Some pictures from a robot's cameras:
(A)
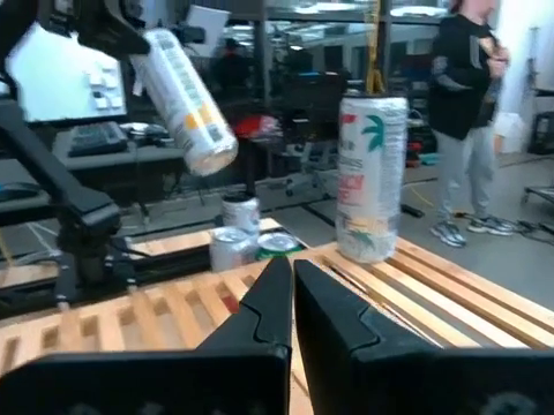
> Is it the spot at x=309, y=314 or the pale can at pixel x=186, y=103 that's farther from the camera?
the pale can at pixel x=186, y=103
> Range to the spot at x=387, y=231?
0.36m
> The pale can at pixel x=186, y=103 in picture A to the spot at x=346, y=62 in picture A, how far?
3.70m
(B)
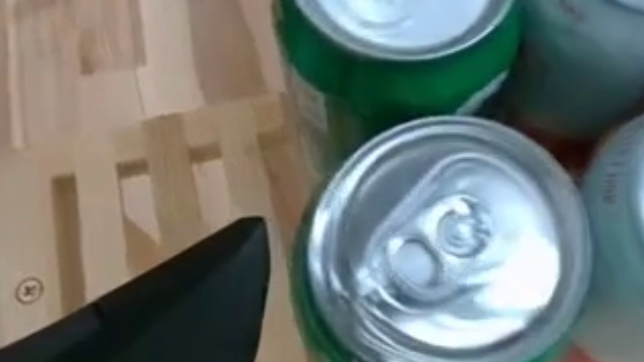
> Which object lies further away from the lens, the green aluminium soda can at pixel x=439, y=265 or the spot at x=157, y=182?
the spot at x=157, y=182
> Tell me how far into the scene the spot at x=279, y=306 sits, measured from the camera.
0.25m
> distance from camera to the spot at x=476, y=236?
0.12m
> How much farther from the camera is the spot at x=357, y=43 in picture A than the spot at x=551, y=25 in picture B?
3.59m
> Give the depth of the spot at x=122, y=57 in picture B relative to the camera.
0.48m
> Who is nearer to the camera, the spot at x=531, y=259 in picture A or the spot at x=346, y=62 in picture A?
the spot at x=531, y=259 in picture A
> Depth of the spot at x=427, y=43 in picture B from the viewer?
0.14m
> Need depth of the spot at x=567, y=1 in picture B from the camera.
0.15m
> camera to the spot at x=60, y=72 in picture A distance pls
2.65m
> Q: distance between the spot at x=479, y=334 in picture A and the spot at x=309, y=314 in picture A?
0.24m
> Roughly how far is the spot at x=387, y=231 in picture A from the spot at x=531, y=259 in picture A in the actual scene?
2.61m
